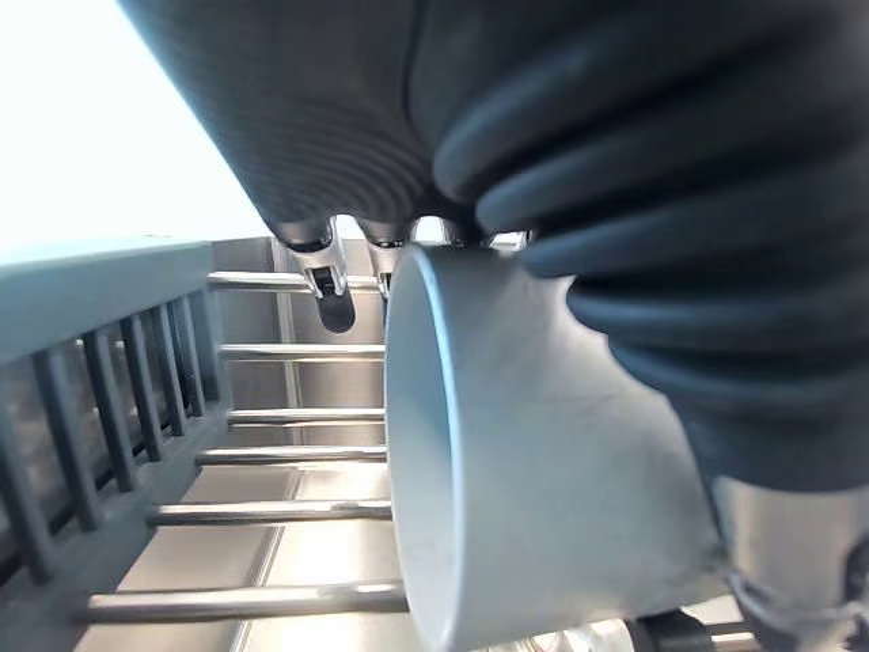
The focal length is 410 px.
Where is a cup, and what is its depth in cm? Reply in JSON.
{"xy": [543, 474], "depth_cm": 7.3}
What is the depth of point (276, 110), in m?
0.064
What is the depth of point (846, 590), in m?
0.063
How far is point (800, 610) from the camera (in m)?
0.066
